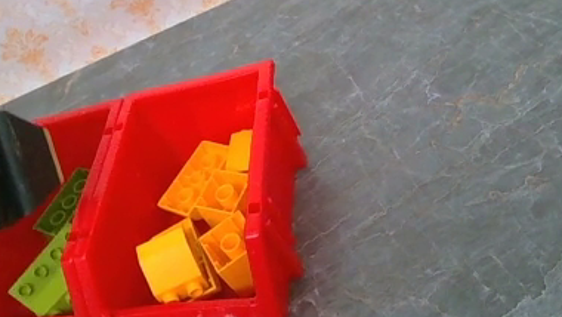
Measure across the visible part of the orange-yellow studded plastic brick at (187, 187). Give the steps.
Physical size ~ 6.0 cm
Opposite edges: (171, 211), (217, 144)
Size in the image = sqrt((217 - 171)**2 + (211 - 144)**2) = 81 px
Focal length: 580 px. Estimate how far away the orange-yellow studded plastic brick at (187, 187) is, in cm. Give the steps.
Distance from the camera = focal length * physical size / size in the image = 580 * 6.0 / 81 = 43.0 cm
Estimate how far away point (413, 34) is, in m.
0.476
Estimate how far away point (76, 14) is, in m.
0.634
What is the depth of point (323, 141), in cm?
44.0
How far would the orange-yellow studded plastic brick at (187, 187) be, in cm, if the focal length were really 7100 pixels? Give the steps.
Distance from the camera = focal length * physical size / size in the image = 7100 * 6.0 / 81 = 525.9 cm
